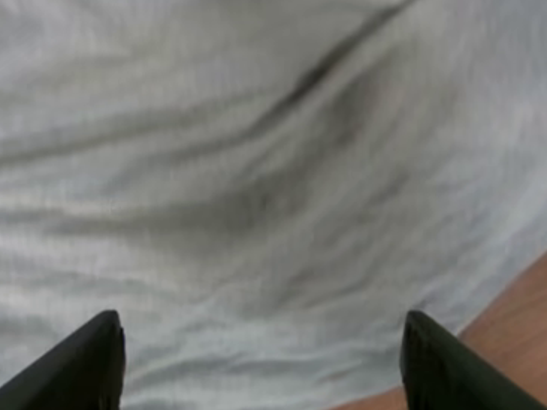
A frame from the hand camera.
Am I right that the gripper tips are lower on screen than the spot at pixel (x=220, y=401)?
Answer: No.
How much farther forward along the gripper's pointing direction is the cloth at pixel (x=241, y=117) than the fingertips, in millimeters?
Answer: 138 millimetres or so.
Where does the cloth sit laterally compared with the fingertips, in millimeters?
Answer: Roughly 11 millimetres left.
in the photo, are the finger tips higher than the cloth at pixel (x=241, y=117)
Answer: No.
